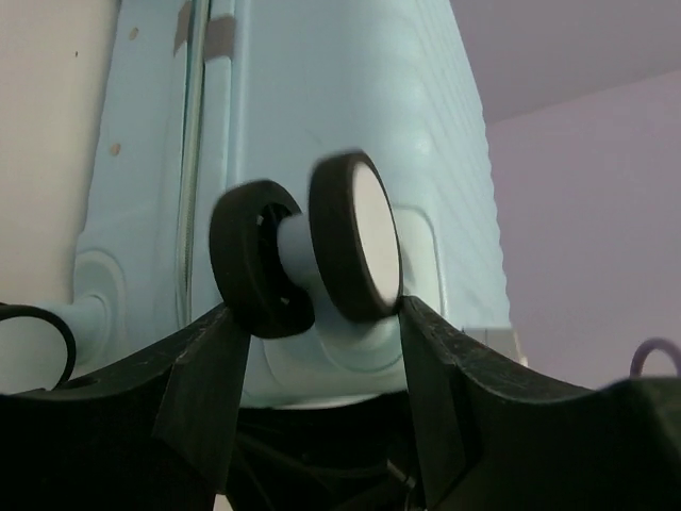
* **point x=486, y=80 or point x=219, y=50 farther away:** point x=486, y=80
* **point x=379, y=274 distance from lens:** 0.128 metres
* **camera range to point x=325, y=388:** 0.160 metres
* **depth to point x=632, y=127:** 0.799 metres
